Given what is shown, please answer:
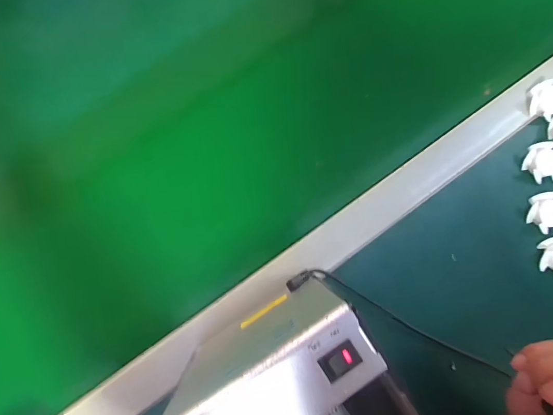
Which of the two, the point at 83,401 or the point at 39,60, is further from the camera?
the point at 39,60

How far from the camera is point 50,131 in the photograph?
0.504m

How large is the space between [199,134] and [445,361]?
1.982ft

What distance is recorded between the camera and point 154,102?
666 millimetres

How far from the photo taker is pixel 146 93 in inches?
25.79

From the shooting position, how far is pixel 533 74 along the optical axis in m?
0.356

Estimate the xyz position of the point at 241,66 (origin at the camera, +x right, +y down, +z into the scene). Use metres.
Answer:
(-0.071, -0.290, 0.719)

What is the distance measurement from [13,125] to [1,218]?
123mm

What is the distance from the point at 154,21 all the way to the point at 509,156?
0.603 m

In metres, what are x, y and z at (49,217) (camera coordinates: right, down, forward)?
(-0.308, 0.013, 0.484)

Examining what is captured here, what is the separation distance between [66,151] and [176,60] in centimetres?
27.8

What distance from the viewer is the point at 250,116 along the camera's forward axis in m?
0.773

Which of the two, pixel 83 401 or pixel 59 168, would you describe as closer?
pixel 83 401

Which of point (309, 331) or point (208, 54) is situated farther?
point (208, 54)

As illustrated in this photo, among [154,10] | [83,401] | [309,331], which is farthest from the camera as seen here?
[154,10]

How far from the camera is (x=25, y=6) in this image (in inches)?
17.14

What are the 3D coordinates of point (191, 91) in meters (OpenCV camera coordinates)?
(-0.169, -0.233, 0.706)

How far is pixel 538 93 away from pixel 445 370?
11.52 inches

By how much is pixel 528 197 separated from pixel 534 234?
3.8 centimetres

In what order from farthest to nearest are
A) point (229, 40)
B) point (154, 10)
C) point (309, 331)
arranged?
point (229, 40)
point (154, 10)
point (309, 331)

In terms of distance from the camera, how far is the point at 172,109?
26.91 inches

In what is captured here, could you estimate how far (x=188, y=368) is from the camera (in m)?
0.293

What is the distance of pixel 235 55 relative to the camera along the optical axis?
70.2cm
